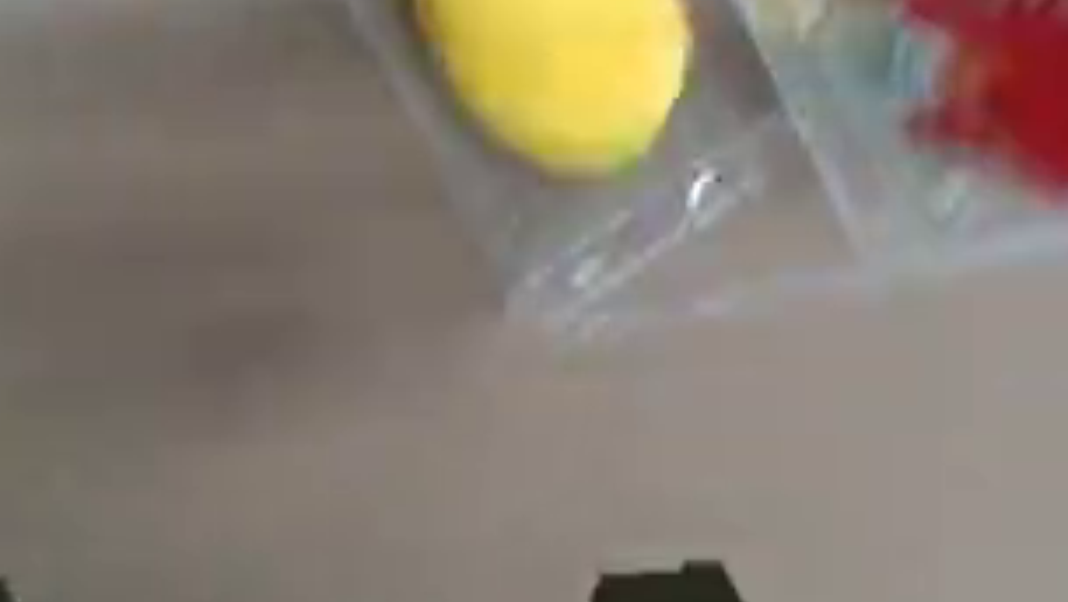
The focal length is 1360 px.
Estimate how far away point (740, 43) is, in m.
0.407
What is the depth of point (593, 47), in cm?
33.5
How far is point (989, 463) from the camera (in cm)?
46.7
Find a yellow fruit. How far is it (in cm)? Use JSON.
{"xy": [551, 15], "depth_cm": 33.1}
